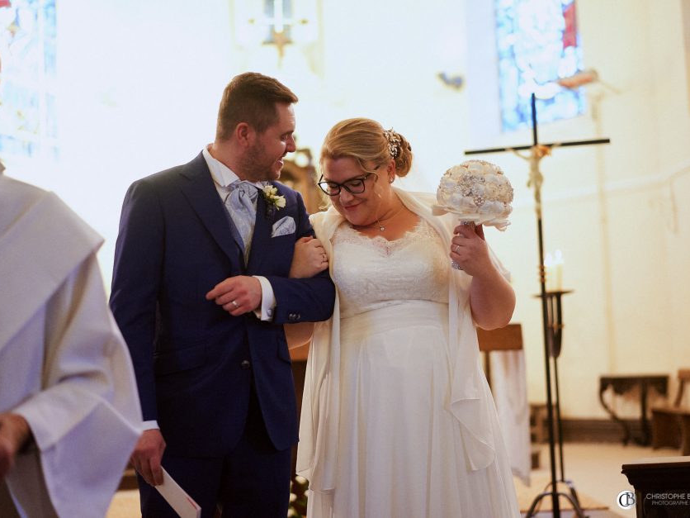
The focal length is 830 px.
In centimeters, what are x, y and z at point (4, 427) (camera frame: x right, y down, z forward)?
(-53, 26, 130)

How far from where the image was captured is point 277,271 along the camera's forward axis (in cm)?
263

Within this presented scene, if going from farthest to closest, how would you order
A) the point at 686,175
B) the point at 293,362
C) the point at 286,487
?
1. the point at 686,175
2. the point at 293,362
3. the point at 286,487

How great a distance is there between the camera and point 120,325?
7.64ft

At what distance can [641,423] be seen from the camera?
9917mm

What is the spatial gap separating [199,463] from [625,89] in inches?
370

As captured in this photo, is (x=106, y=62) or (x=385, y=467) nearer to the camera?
(x=385, y=467)

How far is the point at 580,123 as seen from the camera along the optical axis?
430 inches

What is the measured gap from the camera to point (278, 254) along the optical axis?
2.65 metres

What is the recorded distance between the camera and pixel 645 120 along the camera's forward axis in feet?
33.6

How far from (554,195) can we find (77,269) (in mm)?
10126

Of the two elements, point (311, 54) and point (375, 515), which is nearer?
point (375, 515)

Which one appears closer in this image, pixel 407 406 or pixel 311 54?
pixel 407 406

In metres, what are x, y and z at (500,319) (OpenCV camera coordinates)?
(0.54, 0.21, 2.88)

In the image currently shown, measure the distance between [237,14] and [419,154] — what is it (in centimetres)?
350

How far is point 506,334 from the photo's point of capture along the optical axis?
189 inches

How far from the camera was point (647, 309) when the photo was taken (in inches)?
404

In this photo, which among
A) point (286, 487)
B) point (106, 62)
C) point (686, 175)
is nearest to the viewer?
point (286, 487)

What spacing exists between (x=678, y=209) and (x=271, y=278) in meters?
8.15

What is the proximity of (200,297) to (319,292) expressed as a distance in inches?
16.8

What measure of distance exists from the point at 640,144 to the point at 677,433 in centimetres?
355

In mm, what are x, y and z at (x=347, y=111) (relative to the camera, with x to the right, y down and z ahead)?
(31, -2180, 12251)

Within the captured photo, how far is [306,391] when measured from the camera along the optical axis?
306 centimetres
